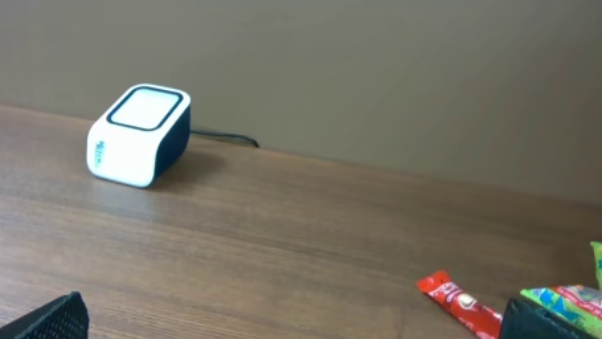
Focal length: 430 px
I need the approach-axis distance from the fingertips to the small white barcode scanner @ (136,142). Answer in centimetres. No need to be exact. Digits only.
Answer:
37
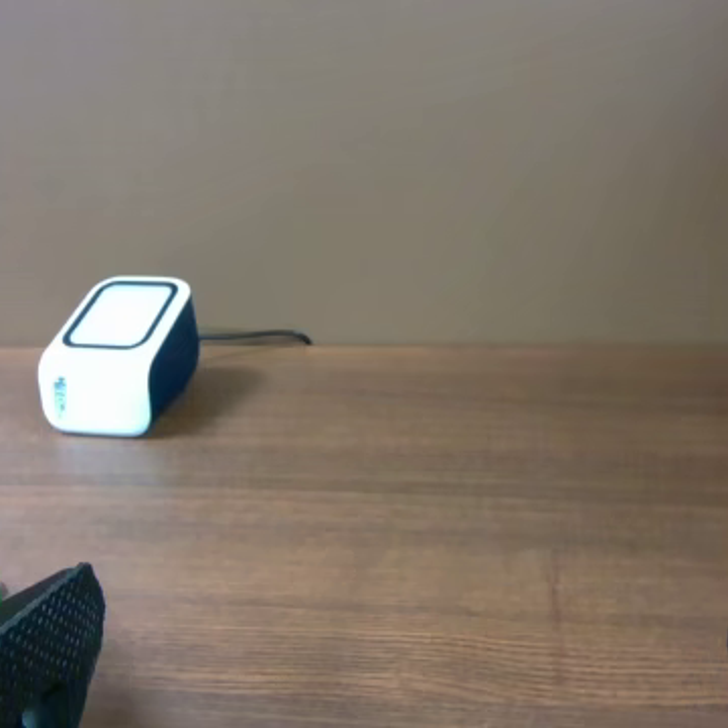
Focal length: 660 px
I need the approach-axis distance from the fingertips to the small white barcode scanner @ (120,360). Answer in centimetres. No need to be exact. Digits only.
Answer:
36
